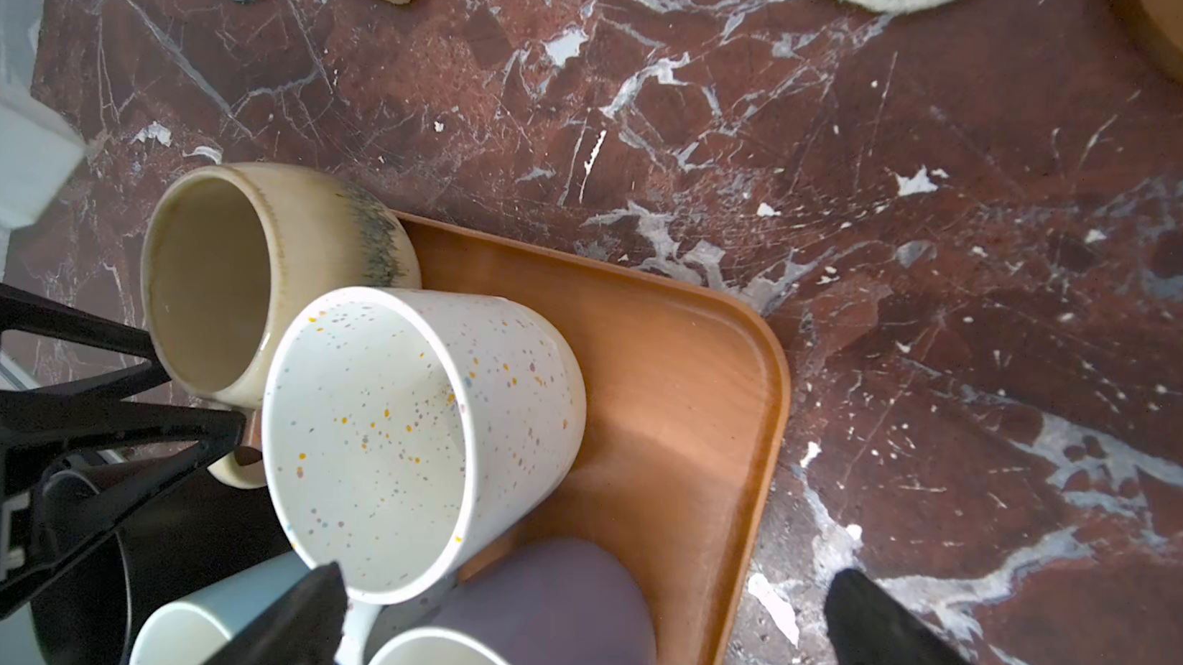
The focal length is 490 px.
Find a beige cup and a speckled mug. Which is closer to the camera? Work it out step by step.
Beige cup: pixel (302, 247), depth ~ 18.1 cm
Speckled mug: pixel (426, 393), depth ~ 22.4 cm
Depths: 18.1 < 22.4
Closer: beige cup
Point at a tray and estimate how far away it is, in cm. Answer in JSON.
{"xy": [661, 493], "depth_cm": 20.5}
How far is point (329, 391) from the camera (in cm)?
17.7
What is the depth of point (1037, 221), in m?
0.160
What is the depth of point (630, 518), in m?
0.211
